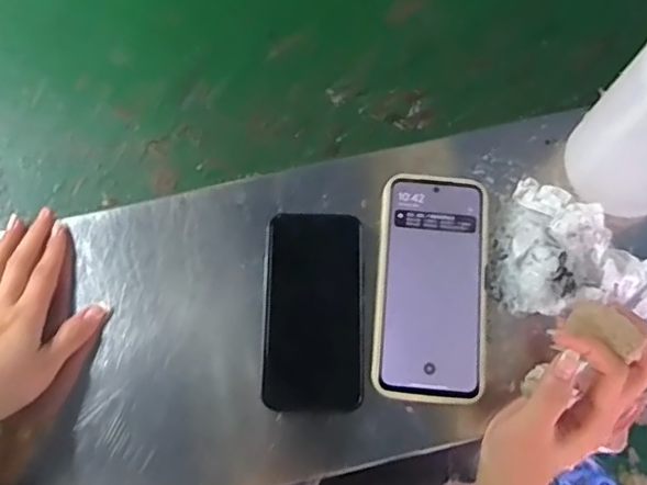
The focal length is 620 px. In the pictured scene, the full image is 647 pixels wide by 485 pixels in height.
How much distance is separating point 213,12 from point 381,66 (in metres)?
0.17

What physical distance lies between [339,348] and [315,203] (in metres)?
0.12

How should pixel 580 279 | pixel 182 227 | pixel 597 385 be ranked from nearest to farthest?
pixel 597 385 < pixel 580 279 < pixel 182 227

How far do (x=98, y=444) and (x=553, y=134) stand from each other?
16.91 inches

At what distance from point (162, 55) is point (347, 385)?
0.34 metres

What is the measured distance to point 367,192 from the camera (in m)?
0.51

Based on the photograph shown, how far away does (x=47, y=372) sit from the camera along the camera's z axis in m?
0.44

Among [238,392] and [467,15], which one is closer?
[238,392]

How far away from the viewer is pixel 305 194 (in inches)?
19.99

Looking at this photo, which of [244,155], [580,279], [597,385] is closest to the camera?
[597,385]

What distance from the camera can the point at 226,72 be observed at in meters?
0.56

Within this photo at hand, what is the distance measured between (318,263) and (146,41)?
10.87 inches

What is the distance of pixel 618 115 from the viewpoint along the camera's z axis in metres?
0.43

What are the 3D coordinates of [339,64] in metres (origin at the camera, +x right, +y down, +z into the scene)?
(0.015, -0.162, 0.568)

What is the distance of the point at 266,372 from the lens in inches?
17.92

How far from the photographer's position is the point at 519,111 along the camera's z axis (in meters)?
0.56

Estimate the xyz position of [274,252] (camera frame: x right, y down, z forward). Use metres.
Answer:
(-0.038, 0.008, 0.476)

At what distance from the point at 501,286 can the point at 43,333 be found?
0.34m

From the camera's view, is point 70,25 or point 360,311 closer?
point 360,311

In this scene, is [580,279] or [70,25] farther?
[70,25]

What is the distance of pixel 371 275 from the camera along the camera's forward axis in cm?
47.6

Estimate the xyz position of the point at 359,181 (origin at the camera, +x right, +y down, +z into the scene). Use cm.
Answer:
(3.0, -5.0, 51.6)

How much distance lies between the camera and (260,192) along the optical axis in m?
0.50
